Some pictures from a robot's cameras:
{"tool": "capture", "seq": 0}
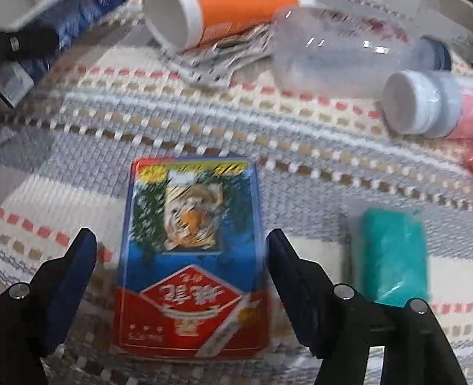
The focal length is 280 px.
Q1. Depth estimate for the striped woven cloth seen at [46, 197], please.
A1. 13.2 centimetres

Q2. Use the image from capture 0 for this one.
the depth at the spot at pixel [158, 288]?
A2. 10.2 centimetres

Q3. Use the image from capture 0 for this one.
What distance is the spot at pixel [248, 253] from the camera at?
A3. 11.3 centimetres

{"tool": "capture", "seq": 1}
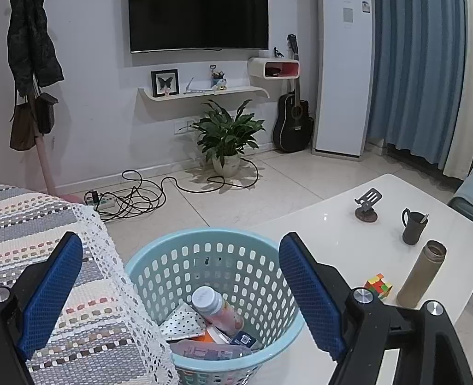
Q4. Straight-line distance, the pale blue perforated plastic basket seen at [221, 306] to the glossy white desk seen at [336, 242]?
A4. 53.4 centimetres

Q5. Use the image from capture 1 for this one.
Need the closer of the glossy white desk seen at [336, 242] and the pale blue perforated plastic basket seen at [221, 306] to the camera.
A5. The pale blue perforated plastic basket

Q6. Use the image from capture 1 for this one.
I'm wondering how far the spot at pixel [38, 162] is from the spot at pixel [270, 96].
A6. 184.8 centimetres

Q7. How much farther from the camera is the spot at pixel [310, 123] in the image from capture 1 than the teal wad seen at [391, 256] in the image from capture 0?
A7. 239.7 centimetres

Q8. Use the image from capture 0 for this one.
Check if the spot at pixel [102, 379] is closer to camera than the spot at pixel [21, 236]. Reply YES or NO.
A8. YES

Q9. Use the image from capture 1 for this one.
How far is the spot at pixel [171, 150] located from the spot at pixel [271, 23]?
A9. 131.6 centimetres

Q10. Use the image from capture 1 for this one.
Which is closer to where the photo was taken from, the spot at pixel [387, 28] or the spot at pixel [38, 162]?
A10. The spot at pixel [38, 162]

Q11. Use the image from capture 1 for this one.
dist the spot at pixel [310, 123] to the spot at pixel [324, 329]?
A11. 260.2 centimetres

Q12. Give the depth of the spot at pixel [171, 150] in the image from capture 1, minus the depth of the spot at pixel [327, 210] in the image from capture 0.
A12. 188.5 centimetres

